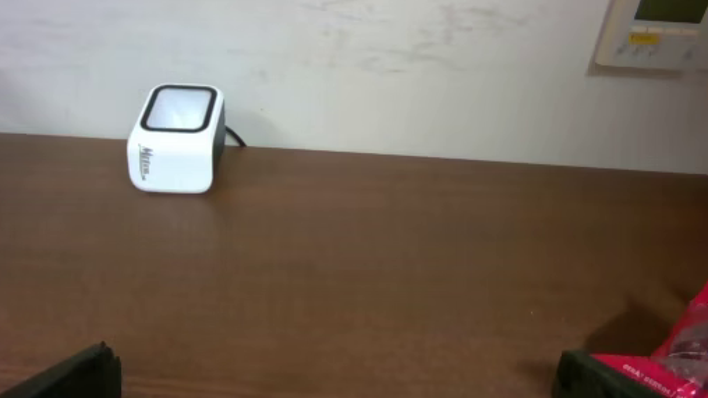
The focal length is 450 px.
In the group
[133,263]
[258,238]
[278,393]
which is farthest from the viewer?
[258,238]

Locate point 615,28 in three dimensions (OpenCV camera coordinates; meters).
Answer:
(0.312, -0.204, 0.553)

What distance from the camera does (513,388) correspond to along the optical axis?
0.303 metres

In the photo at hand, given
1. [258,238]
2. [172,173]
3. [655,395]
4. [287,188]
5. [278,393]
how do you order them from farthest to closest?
[287,188] > [172,173] > [258,238] > [278,393] > [655,395]

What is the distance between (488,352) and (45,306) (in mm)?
332

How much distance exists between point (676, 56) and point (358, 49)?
0.392 m

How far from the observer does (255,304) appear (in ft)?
1.154

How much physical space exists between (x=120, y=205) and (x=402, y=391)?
344mm

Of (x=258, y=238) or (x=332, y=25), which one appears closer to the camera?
(x=258, y=238)

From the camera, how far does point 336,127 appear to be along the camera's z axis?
619 mm

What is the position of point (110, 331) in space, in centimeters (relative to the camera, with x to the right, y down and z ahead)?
(-17.4, 9.5, 31.3)

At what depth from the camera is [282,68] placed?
0.578 metres

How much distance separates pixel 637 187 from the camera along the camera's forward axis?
2.007ft

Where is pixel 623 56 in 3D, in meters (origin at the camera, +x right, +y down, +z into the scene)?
(0.331, -0.176, 0.570)

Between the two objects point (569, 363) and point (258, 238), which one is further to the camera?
point (258, 238)

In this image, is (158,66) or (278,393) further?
(158,66)

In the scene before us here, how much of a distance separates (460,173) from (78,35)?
51.5 cm

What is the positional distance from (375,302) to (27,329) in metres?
0.257

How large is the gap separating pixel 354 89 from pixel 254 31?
14.5 cm

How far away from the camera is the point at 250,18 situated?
1.800 feet

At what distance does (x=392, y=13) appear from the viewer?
0.551 meters

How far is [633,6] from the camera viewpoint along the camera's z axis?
21.29 inches

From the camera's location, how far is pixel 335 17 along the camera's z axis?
21.69 inches
